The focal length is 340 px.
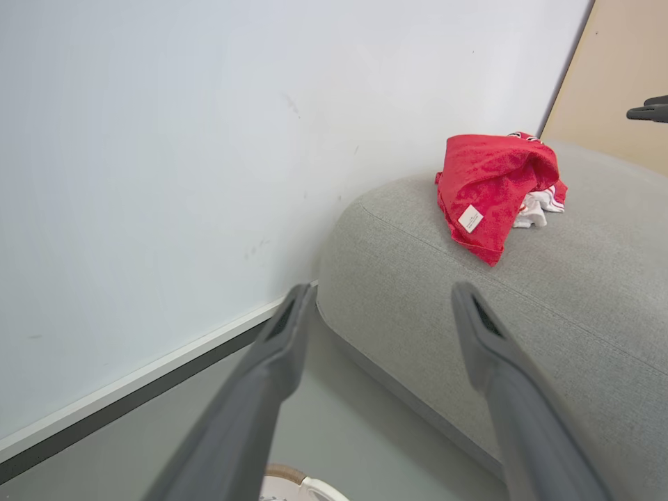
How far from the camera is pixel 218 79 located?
0.428 meters

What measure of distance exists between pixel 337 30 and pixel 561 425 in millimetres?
579

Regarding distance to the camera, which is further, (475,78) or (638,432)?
(475,78)

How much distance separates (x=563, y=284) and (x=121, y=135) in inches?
20.34

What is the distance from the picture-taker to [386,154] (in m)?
0.736

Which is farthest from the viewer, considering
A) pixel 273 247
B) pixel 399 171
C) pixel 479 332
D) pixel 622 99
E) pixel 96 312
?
pixel 622 99

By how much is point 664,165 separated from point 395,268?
4.572ft

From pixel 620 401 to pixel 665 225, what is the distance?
1.259 ft

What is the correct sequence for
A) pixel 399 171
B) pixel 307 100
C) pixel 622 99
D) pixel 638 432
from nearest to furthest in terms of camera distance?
pixel 638 432 < pixel 307 100 < pixel 399 171 < pixel 622 99

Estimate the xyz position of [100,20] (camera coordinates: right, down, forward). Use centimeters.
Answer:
(-21.0, -20.8, 32.9)

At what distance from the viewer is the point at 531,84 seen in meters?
1.136

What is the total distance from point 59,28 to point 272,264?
1.355 ft

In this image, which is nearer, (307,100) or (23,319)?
(23,319)

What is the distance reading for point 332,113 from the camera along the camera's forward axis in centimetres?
57.7

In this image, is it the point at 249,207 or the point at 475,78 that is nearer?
the point at 249,207

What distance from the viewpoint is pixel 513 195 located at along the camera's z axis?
396 mm

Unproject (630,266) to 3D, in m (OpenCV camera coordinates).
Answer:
(0.378, 0.020, 0.383)

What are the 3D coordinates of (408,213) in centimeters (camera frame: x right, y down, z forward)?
(10.9, -5.3, 48.3)

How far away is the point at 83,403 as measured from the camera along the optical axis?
1.576 ft

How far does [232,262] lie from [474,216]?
0.379m

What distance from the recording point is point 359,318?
530mm

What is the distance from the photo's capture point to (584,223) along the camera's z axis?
0.457 meters

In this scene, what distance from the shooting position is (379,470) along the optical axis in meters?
0.496
